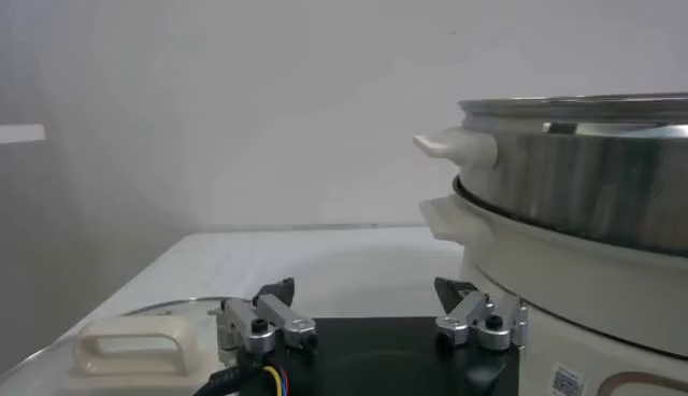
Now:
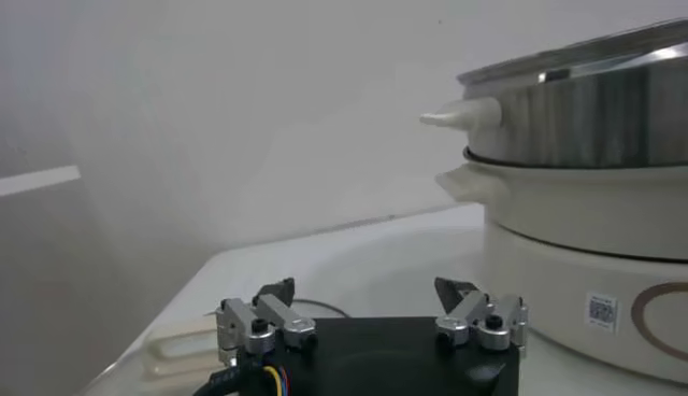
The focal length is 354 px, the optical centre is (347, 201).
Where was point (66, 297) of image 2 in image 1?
[26, 256]
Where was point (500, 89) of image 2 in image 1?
[500, 128]
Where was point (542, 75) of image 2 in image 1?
[547, 124]
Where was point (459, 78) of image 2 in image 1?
[461, 104]
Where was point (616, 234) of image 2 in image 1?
[595, 308]
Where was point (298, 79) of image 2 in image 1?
[300, 70]
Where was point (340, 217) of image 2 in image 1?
[322, 218]
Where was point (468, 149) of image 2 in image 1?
[458, 179]
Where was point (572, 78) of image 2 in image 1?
[577, 135]
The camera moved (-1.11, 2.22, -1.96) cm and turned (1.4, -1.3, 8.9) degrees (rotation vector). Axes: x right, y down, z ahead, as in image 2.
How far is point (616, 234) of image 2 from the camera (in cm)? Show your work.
In image 1: (595, 308)
Lens distortion: small
Corrected for the turn = (595, 308) rotated by (-1.4, 1.3, -8.9) degrees = (623, 278)
Parallax in y = 278 − 234 = 44 px
Pixels from centre = 278 − 201 = 77 px
Depth = (focal length × move down − pixels from centre × move ahead) ÷ parallax = (354 × 2.22 − 77 × (-1.96)) ÷ 44 = (785.88 − (-150.92)) ÷ 44 = 936.8 ÷ 44 = 21.3 cm
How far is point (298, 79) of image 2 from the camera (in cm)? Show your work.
In image 1: (300, 70)
Lens distortion: small
Corrected for the turn = (300, 70) rotated by (-1.4, 1.3, -8.9) degrees = (290, 88)
Parallax in y = 88 − 79 = 9 px, too small to triangulate
Depth ≈ 60.0 cm
